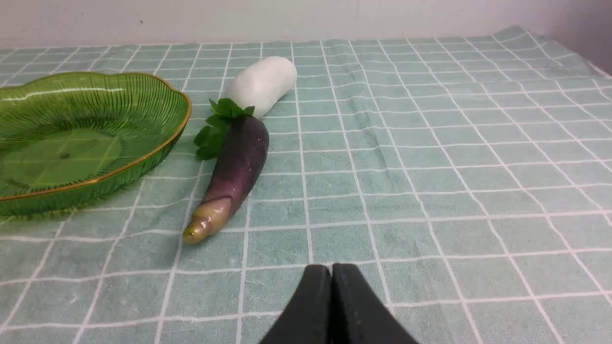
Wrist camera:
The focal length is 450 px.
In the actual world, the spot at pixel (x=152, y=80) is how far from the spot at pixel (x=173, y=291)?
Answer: 277 millimetres.
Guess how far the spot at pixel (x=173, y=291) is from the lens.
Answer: 302 millimetres.
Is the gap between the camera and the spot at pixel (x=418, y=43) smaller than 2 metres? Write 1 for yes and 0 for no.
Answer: 1
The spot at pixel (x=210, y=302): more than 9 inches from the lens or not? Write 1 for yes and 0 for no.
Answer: 1
